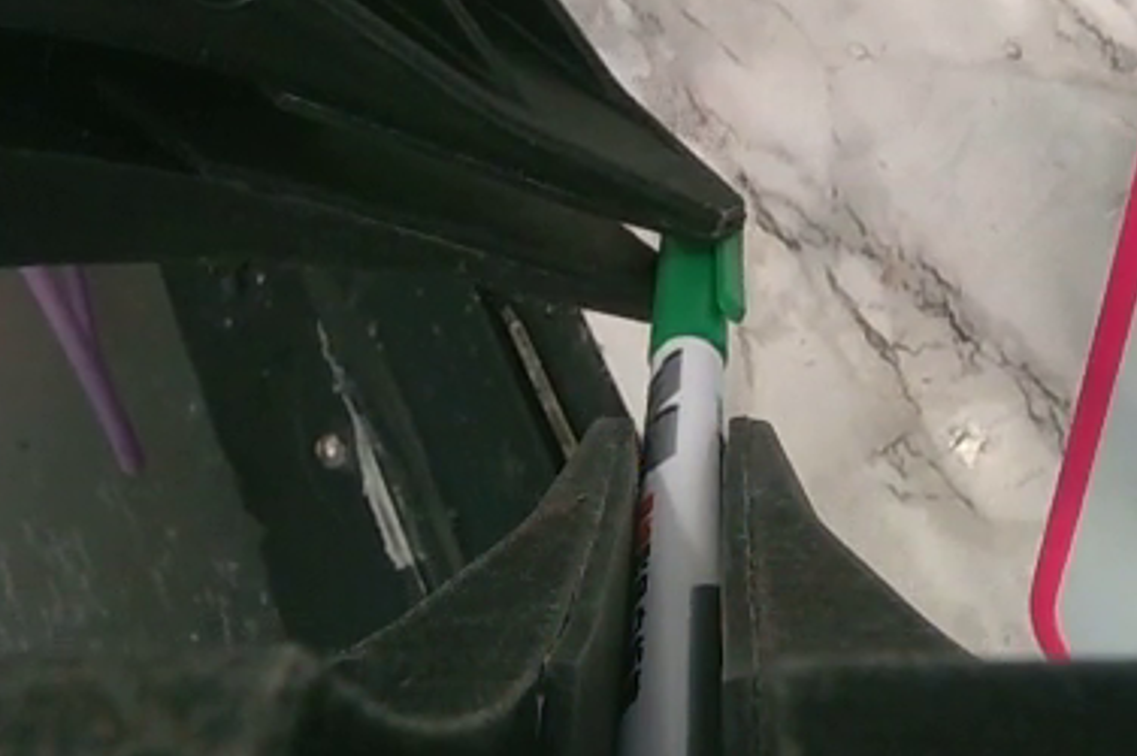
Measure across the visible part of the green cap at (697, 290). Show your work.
True size ≈ 1.3 cm
Endpoints: (656, 289), (741, 293)
Size in pixels = √((741 − 656)² + (293 − 289)²) = 85 px
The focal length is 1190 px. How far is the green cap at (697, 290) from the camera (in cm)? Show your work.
Distance from the camera = focal length × true size ÷ size in pixels = 1190 × 1.3 ÷ 85 = 18.2 cm
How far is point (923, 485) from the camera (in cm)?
31.5
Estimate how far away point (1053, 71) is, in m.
0.309
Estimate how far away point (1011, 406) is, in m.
0.306
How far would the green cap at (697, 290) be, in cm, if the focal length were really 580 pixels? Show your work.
Distance from the camera = focal length × true size ÷ size in pixels = 580 × 1.3 ÷ 85 = 8.9 cm
